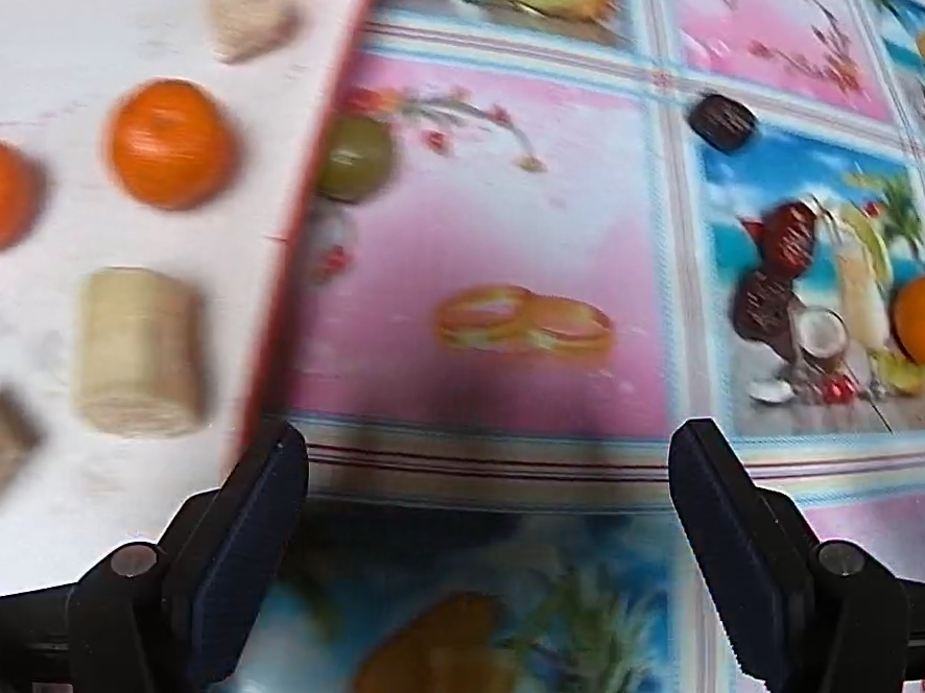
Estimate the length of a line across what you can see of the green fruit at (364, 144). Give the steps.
True span ≈ 2.8 cm
Edges: (348, 203), (373, 112)
Apparent span = √((373 − 348)² + (203 − 112)²) = 94 px
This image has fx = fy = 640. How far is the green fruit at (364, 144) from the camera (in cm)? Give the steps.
Distance = focal length × true span ÷ apparent span = 640 × 2.8 ÷ 94 = 19.1 cm
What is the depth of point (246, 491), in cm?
8.8
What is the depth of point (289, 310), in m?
0.17
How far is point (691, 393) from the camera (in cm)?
19.0
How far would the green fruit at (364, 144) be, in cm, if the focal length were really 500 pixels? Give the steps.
Distance = focal length × true span ÷ apparent span = 500 × 2.8 ÷ 94 = 14.9 cm
